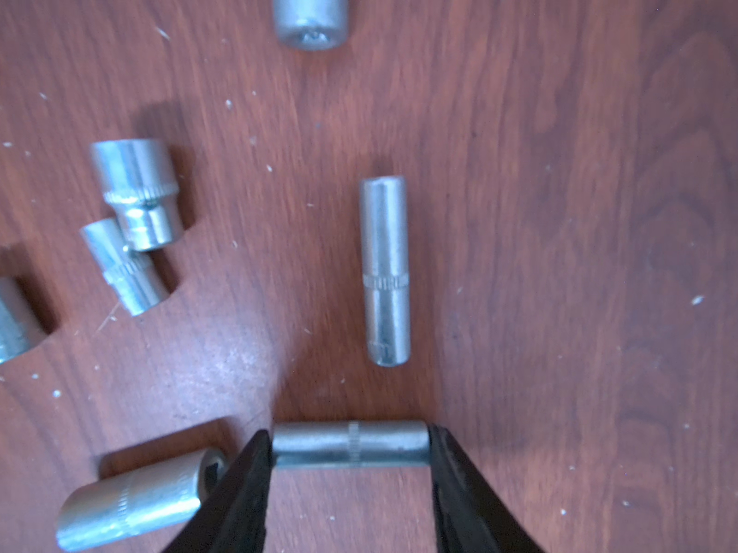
> Find the real distance, not the image one, between the point at [289, 18] and the point at [385, 241].
a. 15 centimetres
b. 10 centimetres
c. 5 centimetres
d. 7 centimetres
c.
> depth from camera for the point at [464, 294]
a. 5 centimetres
b. 9 centimetres
b.
> What is the depth value of the point at [289, 18]?
a. 12 centimetres
b. 6 centimetres
c. 25 centimetres
d. 3 centimetres
b.
> From the camera, how far is the point at [385, 241]?
a. 7 centimetres
b. 5 centimetres
a.
